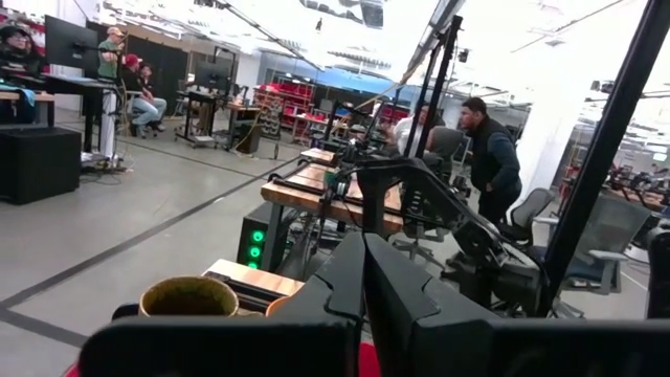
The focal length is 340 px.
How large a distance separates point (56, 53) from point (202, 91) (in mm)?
2376

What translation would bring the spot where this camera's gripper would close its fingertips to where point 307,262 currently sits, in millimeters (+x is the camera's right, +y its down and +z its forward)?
(-235, 512, 2441)

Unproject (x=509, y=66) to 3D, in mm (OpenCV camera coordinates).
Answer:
(2453, -1783, 4793)

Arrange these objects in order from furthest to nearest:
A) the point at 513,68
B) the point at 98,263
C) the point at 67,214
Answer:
the point at 513,68 → the point at 67,214 → the point at 98,263

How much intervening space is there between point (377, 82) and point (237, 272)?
5087 millimetres

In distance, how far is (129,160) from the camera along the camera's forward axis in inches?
173.85

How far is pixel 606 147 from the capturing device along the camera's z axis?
595 mm

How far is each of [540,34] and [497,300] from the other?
5.018m

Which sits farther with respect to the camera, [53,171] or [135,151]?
[135,151]

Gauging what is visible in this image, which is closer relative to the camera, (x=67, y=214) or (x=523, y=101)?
(x=67, y=214)

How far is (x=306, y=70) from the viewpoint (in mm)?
5654

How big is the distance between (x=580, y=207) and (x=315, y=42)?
213.85 inches

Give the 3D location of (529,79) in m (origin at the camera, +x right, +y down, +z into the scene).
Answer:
(2.716, -1.592, 4.755)

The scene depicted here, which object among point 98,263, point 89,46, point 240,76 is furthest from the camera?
point 240,76

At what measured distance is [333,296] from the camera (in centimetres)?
6.6

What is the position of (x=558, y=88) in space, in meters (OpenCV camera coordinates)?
(2.943, -1.372, 4.463)

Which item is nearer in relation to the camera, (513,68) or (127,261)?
(127,261)

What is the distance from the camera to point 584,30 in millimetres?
4227

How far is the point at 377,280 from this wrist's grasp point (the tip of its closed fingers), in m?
0.027

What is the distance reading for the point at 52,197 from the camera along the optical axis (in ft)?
9.763

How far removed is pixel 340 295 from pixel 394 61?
223.66 inches

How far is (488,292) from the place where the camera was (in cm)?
64.4

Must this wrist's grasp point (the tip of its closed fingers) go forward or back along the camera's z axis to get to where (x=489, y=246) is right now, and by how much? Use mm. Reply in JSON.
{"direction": "forward", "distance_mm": 524}

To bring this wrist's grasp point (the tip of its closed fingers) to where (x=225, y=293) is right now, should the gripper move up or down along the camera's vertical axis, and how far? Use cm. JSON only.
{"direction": "down", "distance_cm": 10.4}

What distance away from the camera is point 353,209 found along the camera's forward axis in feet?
5.613

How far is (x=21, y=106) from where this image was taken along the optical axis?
282.8 cm

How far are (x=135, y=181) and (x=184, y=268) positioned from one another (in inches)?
77.12
